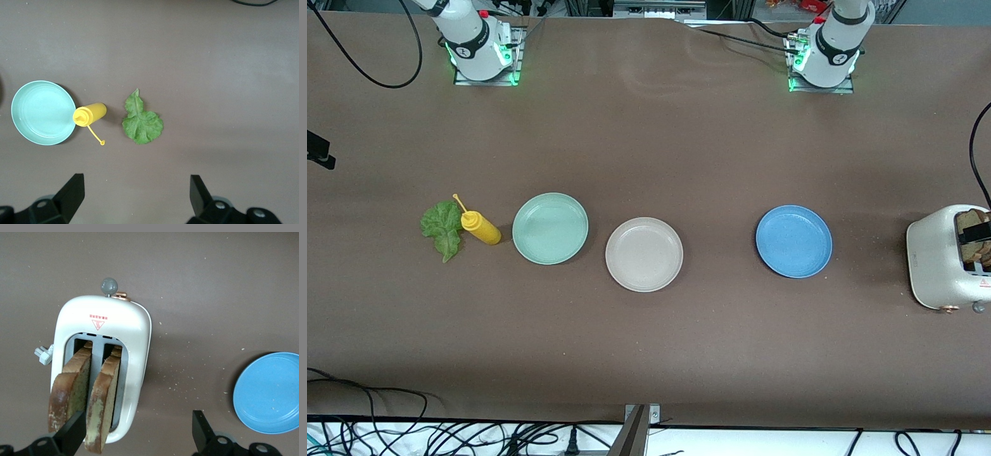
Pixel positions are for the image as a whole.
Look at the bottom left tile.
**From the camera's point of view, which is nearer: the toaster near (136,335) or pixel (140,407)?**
the toaster near (136,335)

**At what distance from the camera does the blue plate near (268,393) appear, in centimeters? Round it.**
about 42 centimeters

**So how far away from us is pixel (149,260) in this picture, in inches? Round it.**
about 15 inches

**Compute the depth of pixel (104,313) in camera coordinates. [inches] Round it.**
about 9 inches

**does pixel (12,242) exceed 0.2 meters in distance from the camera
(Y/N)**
Y

